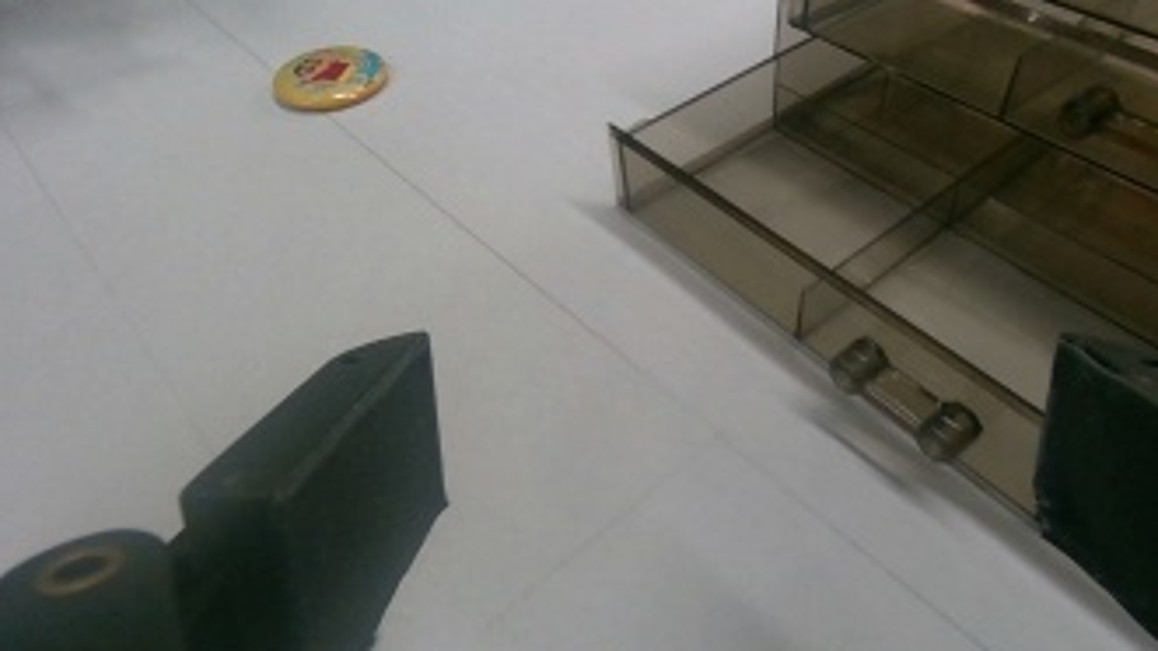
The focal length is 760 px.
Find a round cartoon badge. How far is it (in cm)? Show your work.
Position in the image: (334, 78)
Edges: (274, 78), (386, 78)
Span in pixels = 386 − 274 = 112 px
Physical span ≈ 4.4 cm
Depth = focal length × physical span ÷ span in pixels = 760 × 4.4 ÷ 112 = 29.9 cm
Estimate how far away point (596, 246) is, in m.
0.234
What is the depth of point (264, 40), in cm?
33.2
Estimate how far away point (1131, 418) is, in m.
0.080
